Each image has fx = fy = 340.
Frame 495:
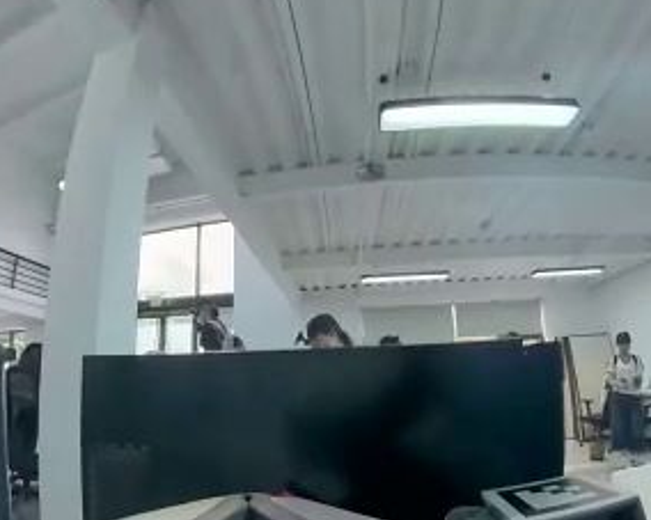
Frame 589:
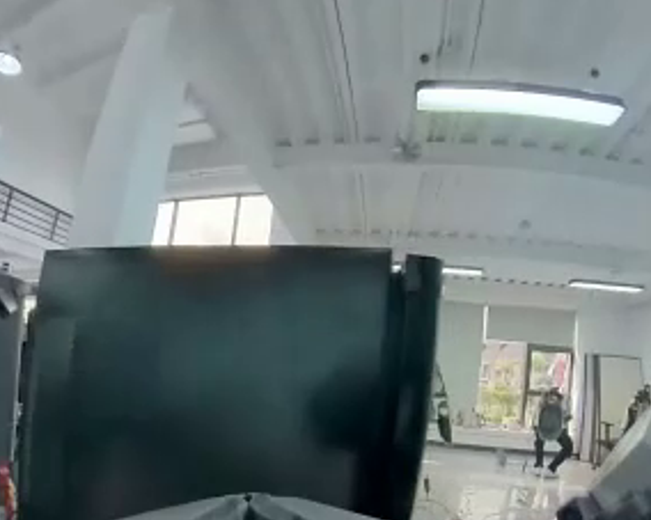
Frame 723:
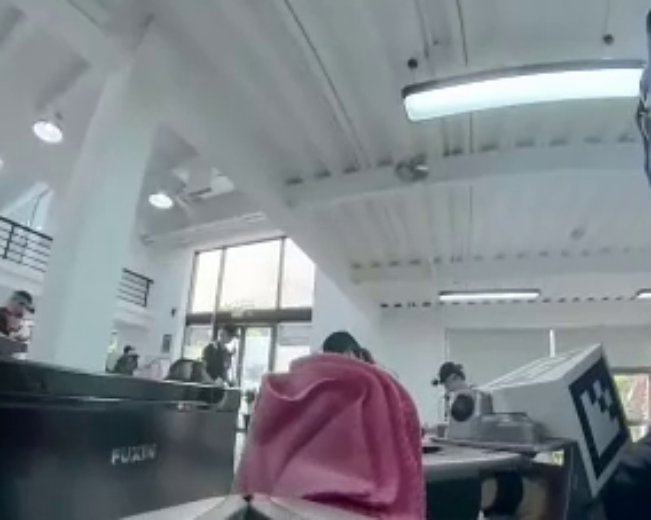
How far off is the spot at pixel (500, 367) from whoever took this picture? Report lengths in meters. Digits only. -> 5.06
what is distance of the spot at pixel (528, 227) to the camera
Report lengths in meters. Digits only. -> 3.26
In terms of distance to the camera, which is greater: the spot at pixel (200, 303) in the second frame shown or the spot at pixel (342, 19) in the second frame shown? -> spot at pixel (342, 19) in the second frame shown
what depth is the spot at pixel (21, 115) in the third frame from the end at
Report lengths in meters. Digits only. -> 4.21
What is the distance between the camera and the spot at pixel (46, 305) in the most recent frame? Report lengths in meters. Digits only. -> 0.99
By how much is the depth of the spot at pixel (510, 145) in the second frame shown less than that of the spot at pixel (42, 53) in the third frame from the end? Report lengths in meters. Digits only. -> 0.84
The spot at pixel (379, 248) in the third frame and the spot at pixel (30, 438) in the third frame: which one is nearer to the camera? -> spot at pixel (30, 438) in the third frame
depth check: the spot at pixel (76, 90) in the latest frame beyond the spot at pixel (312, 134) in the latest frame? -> Yes
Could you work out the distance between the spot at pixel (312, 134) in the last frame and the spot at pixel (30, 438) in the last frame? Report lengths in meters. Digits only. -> 2.40
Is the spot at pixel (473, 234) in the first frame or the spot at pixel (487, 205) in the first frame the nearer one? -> spot at pixel (487, 205) in the first frame
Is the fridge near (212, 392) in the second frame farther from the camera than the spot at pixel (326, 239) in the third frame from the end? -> No
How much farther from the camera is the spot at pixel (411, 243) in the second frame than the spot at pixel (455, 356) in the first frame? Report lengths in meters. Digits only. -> 4.19
